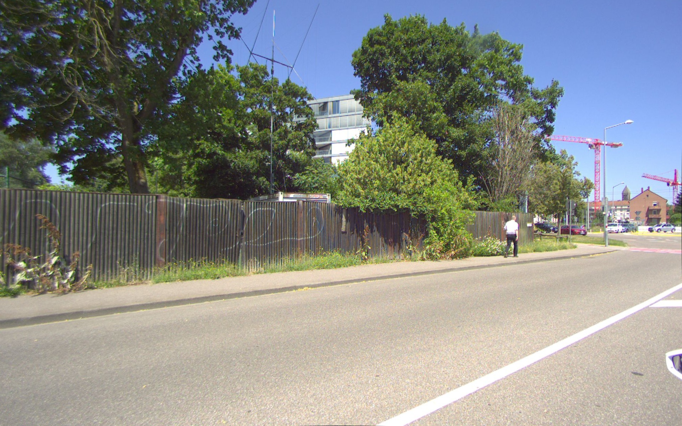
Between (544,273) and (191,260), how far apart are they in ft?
32.8

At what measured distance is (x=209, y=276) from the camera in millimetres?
8812

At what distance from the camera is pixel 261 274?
9.15 metres

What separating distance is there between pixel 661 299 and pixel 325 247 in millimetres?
8348

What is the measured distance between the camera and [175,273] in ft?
28.5

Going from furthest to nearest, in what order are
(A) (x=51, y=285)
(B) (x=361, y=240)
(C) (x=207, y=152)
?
(C) (x=207, y=152)
(B) (x=361, y=240)
(A) (x=51, y=285)

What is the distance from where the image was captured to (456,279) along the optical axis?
9019 millimetres

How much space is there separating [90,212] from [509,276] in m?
10.6

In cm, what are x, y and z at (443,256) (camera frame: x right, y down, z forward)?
(403, 158, 1408)

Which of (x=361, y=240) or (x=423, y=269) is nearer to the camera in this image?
(x=423, y=269)

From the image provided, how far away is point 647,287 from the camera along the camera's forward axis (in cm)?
813

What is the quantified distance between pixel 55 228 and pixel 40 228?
1.36 feet

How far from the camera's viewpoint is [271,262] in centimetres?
1036

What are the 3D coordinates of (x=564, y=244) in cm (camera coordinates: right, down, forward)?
(1328, 165, 2105)

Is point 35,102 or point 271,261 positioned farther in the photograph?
point 35,102

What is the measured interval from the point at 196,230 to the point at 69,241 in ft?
8.74

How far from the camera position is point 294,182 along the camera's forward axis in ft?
112

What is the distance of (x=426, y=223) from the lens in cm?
1448

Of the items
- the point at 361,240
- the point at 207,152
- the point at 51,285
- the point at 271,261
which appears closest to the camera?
the point at 51,285

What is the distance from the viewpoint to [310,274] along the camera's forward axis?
363 inches

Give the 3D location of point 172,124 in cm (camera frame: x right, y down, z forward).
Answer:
(-745, -384, 1527)

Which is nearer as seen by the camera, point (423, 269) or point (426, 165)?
point (423, 269)

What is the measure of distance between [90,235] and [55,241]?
642mm
